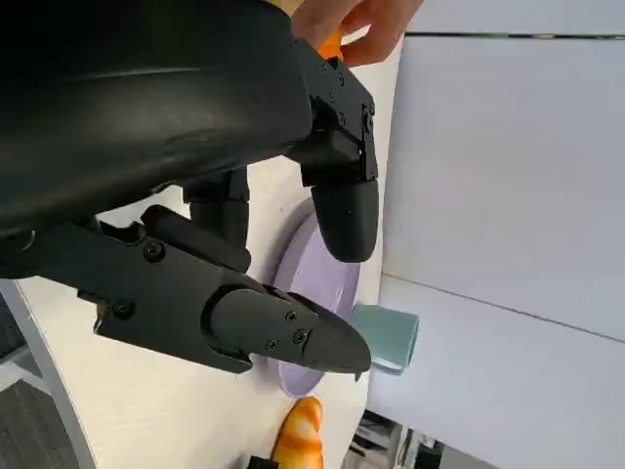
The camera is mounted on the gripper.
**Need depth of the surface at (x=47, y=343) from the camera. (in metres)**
~0.164 m

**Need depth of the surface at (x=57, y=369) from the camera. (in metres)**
~0.172 m

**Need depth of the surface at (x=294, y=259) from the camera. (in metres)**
~0.332 m

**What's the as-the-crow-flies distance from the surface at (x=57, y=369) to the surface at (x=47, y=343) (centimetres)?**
~1.6 cm

